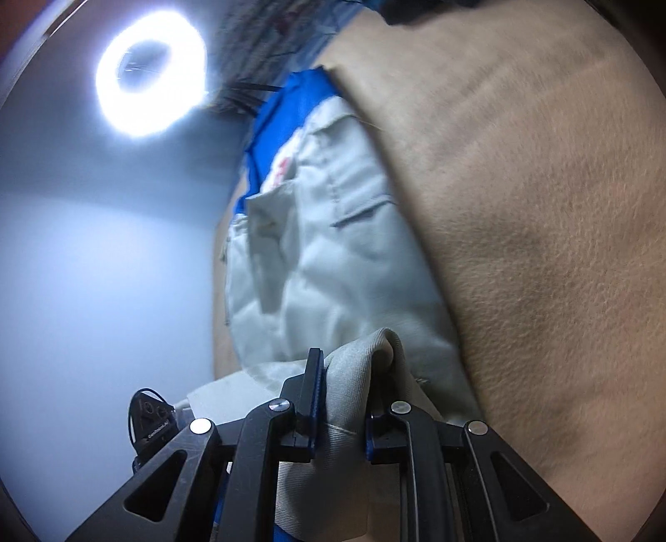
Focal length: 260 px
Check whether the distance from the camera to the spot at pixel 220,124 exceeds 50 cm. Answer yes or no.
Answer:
Yes.
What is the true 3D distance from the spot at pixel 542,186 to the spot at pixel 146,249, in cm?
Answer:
Estimated: 81 cm.
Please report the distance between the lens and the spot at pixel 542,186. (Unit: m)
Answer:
Depth: 0.08 m.
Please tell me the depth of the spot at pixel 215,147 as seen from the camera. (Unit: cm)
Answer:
The depth is 83 cm.
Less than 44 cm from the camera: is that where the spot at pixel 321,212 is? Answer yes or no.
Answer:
Yes.
